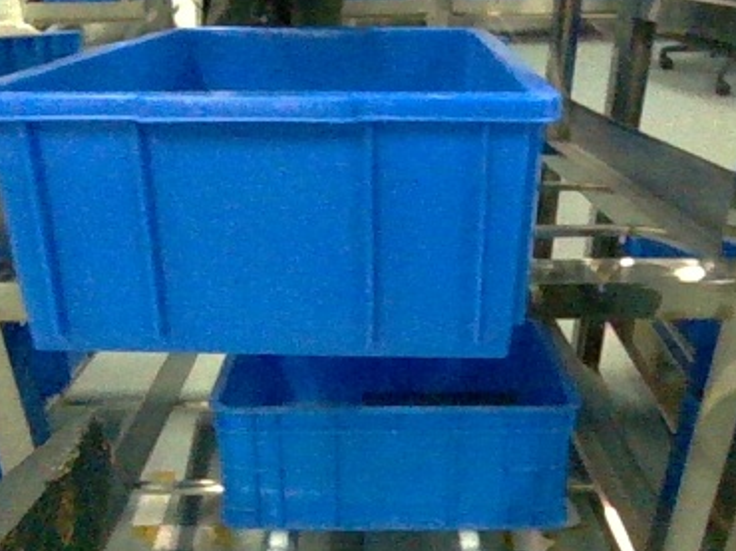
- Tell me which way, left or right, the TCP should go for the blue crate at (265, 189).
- left
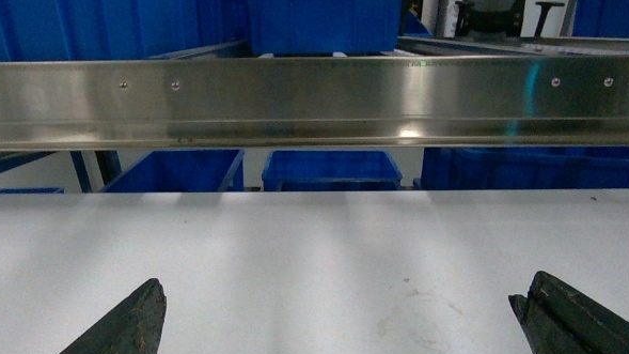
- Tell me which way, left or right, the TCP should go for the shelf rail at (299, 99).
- left
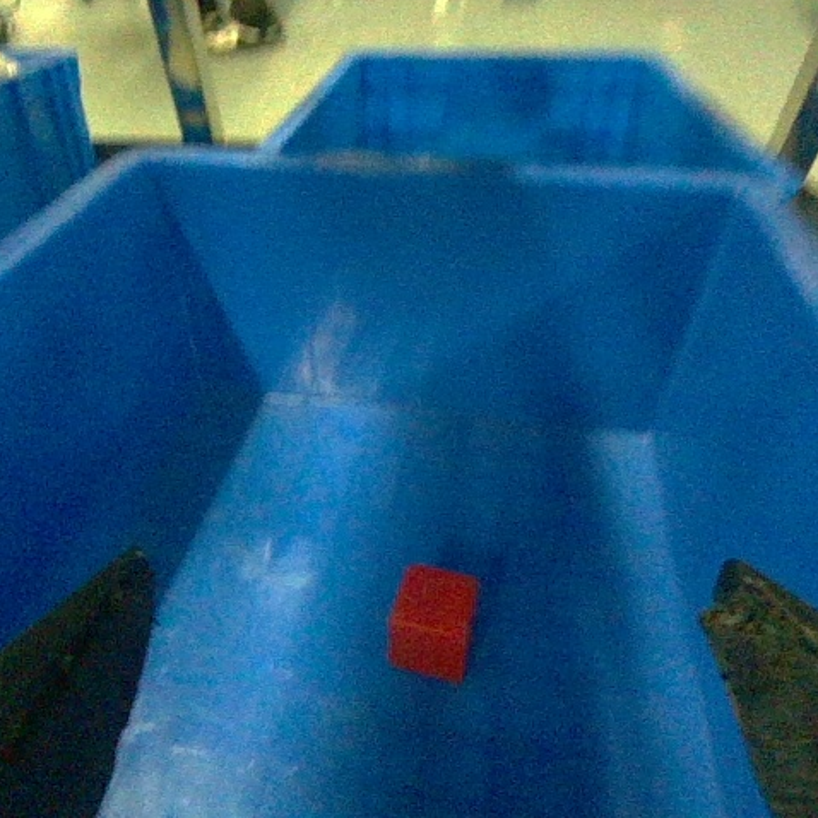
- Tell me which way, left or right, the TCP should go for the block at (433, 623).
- right
